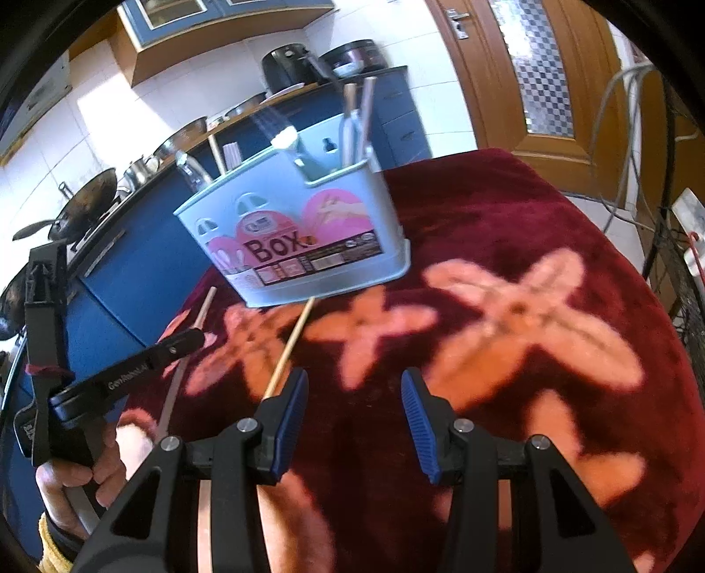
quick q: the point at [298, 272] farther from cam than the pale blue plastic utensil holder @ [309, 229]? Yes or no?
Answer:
yes
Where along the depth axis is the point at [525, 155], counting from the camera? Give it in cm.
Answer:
~103.3 cm
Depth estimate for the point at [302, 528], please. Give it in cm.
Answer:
~11.1 cm
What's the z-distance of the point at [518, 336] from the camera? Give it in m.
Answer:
~0.144 m
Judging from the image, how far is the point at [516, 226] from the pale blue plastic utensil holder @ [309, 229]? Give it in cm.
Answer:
~19.5 cm
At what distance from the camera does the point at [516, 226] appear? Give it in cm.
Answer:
~22.0 cm
